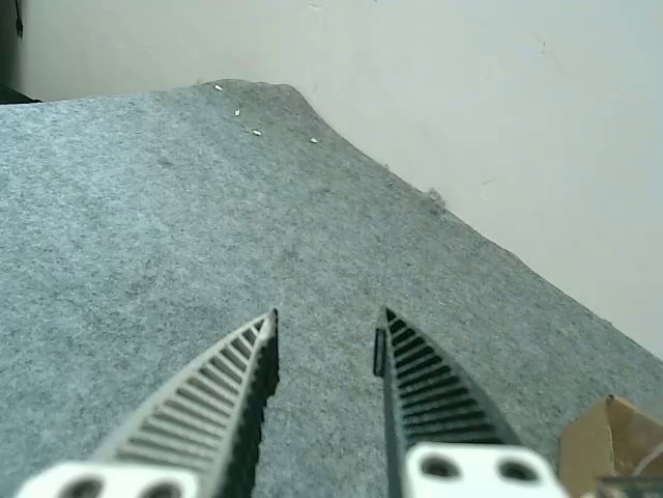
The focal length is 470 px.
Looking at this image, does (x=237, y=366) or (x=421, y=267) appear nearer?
(x=237, y=366)

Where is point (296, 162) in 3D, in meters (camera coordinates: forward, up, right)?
(0.403, 0.078, -0.029)

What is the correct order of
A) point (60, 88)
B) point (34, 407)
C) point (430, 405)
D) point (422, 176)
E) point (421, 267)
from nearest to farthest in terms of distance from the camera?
point (430, 405) < point (34, 407) < point (421, 267) < point (422, 176) < point (60, 88)

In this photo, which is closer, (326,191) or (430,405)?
(430,405)

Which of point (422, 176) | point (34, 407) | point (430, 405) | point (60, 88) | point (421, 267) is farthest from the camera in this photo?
point (60, 88)

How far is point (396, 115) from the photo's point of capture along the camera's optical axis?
1.606 feet

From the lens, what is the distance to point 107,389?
0.22 m

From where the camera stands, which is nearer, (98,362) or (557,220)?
(98,362)

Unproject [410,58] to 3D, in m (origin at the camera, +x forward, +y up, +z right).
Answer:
(0.468, 0.194, 0.080)

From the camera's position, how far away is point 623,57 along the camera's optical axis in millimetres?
378

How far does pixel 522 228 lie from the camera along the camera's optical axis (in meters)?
0.47

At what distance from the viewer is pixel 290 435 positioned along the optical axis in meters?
0.24

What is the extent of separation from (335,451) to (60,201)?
0.22 meters

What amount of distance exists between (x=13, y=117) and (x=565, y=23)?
43.3cm

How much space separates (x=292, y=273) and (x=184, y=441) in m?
0.23

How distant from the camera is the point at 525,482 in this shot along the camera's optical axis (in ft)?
0.24

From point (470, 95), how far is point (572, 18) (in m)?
0.10

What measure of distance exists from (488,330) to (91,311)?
258 mm

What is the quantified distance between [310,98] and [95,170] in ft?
0.90

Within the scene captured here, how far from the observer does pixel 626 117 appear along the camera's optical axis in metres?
0.39

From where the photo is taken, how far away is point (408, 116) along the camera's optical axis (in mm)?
487

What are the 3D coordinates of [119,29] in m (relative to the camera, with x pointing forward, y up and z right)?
(0.630, 0.300, -0.283)

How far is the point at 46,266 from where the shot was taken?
0.830 ft
